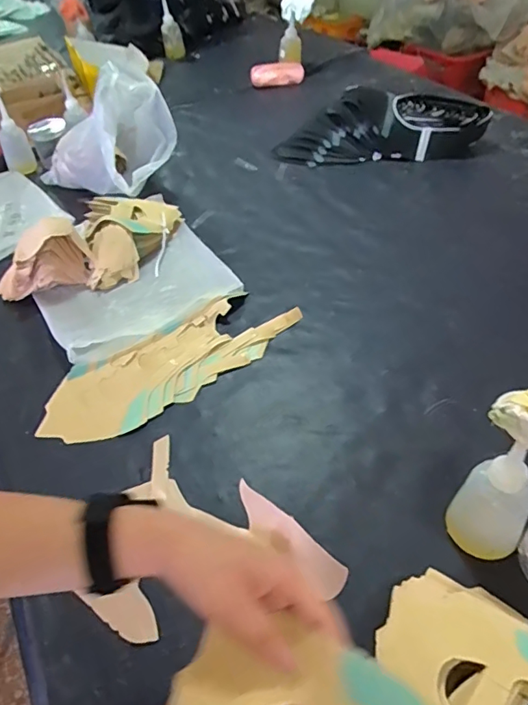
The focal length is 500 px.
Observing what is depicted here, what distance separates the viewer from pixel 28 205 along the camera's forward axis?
0.99m

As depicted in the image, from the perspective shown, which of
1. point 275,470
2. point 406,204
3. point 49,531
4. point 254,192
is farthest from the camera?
point 254,192

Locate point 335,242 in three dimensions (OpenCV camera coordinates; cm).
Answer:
(12.4, -19.2, 88.2)

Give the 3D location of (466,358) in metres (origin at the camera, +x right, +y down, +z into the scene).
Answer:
(0.269, 0.008, 0.680)

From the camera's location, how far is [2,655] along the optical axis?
46.04 inches

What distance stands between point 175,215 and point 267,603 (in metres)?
0.76

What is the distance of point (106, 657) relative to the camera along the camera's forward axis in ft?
1.53

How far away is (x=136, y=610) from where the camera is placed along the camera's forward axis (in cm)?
49.0

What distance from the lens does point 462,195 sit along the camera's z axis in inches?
37.57

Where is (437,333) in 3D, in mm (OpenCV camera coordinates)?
(243, -28, 716)

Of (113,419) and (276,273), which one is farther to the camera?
(276,273)

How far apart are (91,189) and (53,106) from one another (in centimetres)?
33.5

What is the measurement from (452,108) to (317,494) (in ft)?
2.85

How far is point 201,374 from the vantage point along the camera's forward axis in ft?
2.27

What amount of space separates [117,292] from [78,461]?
31.9cm

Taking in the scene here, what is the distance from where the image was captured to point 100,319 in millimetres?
780

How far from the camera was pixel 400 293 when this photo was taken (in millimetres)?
783

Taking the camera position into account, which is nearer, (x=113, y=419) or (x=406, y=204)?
(x=113, y=419)

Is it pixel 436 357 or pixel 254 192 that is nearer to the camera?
pixel 436 357

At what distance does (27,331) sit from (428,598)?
66.1 centimetres

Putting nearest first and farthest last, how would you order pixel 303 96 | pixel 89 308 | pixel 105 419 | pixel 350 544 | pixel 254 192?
pixel 350 544 → pixel 105 419 → pixel 89 308 → pixel 254 192 → pixel 303 96

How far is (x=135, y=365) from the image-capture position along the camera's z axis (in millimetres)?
720

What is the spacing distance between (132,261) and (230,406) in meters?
0.34
